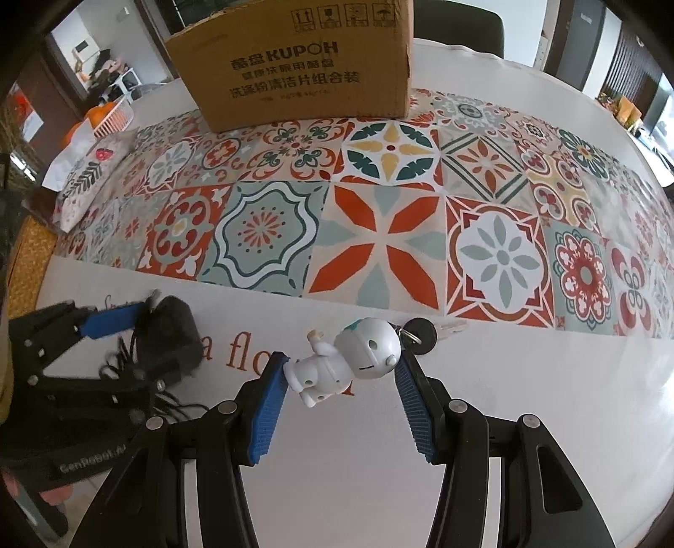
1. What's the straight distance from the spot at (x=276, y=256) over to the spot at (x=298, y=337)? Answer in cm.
Approximately 6.0 cm.
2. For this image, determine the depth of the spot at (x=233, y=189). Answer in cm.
About 20.8 cm from the camera.
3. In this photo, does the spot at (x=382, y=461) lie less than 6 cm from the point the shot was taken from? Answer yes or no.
no
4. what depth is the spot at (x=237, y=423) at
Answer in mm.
Close to 70 mm.
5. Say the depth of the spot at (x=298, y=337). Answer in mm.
Maybe 159 mm.
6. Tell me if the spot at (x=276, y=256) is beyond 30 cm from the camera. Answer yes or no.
no
